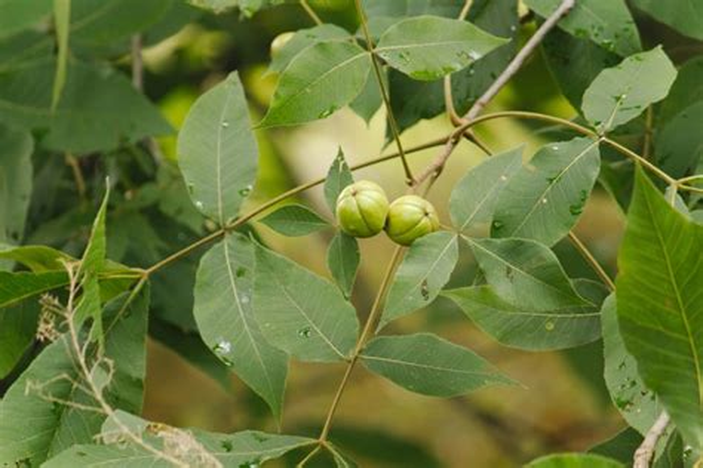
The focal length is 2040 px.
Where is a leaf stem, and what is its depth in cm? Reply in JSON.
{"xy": [278, 200], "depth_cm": 127.6}
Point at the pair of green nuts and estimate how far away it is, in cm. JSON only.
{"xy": [383, 215], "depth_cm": 119.1}
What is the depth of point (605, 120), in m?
1.228
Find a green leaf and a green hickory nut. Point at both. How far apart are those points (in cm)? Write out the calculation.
Green leaf: at (238, 319), depth ≈ 122.0 cm
Green hickory nut: at (362, 209), depth ≈ 118.5 cm
Offset across the image ≈ 9.9 cm
Depth offset = 122.0 - 118.5 = 3.5 cm
Total distance = sqrt(offset across the image^2 + depth offset^2) = sqrt(9.9^2 + 3.5^2) = 10.5 cm
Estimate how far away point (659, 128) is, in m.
1.406
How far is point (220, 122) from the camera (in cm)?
127.3
